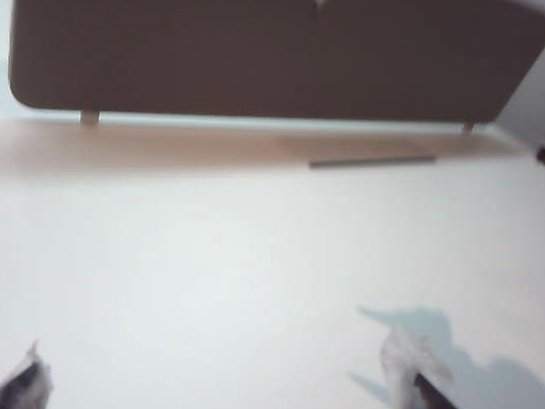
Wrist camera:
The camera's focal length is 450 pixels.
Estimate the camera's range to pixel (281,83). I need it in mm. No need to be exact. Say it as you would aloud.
Seven hundred fifty-two millimetres
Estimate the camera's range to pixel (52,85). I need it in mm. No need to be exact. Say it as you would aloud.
Five hundred fifty-eight millimetres
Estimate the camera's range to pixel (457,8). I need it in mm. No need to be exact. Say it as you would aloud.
Eight hundred sixty-two millimetres
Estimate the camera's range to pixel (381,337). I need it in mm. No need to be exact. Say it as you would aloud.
Four hundred seventy-nine millimetres
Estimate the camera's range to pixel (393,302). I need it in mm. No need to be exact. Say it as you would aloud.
Five hundred thirty millimetres
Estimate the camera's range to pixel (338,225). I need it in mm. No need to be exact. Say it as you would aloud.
Six hundred twenty-eight millimetres
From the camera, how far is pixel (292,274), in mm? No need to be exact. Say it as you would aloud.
Five hundred eleven millimetres
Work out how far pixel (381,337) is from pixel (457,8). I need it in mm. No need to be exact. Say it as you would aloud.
Six hundred seventy-six millimetres
